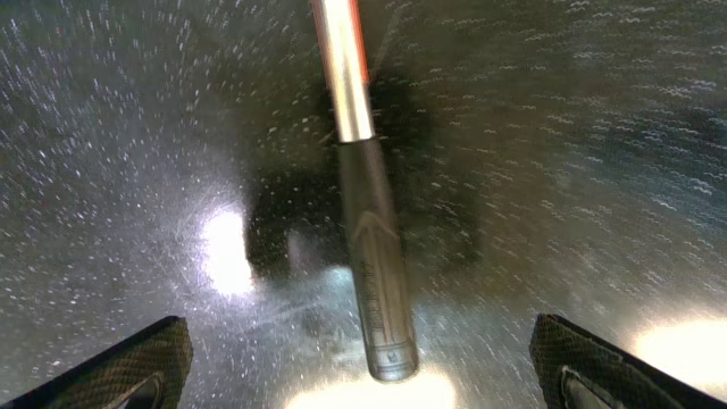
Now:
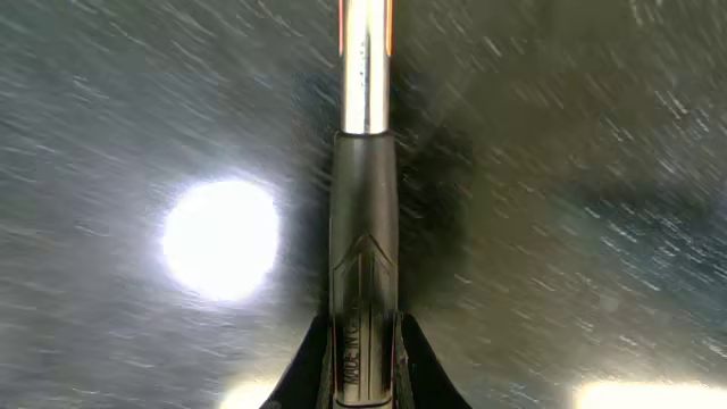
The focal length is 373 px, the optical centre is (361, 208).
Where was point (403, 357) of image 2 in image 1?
on the gripper
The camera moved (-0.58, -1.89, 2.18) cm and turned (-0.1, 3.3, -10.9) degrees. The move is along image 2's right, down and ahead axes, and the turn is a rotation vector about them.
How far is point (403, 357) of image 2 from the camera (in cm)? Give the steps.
In image 1: it moves with the camera, so can't triangulate
Depth ≈ 7.5 cm
